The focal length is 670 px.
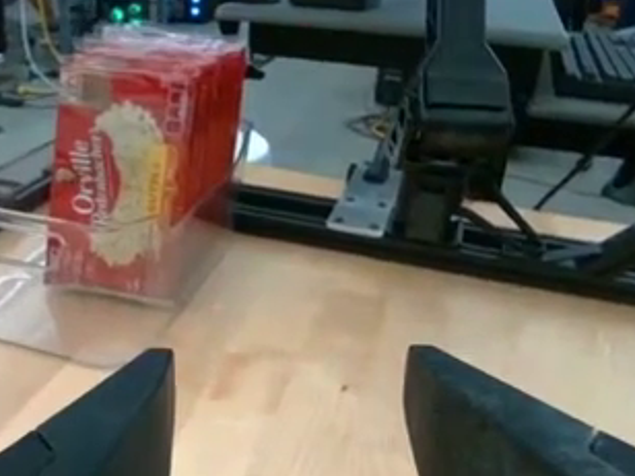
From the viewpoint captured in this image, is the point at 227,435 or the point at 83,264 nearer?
the point at 227,435

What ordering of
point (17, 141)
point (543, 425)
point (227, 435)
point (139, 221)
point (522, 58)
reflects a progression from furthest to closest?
point (17, 141)
point (522, 58)
point (139, 221)
point (227, 435)
point (543, 425)

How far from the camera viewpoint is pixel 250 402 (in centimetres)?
40.1

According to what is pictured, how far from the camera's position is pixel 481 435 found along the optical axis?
82mm

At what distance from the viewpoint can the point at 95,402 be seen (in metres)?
0.079

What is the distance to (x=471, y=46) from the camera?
0.546 m

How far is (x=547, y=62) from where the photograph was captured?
3.043 ft

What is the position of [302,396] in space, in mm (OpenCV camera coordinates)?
(-11, 99, 413)

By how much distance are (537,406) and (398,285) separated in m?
0.470

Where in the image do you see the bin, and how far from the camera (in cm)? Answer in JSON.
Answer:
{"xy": [11, 273], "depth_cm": 45.8}

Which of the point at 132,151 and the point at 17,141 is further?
the point at 17,141

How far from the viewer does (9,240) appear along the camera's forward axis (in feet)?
1.398

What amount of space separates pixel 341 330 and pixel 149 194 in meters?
0.167

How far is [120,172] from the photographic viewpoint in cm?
45.4

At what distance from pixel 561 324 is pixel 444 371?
463 millimetres

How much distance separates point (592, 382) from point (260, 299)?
234 mm

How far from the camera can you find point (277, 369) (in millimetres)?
434

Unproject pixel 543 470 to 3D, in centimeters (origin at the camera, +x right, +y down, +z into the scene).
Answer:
(2.3, 2.4, 7.0)
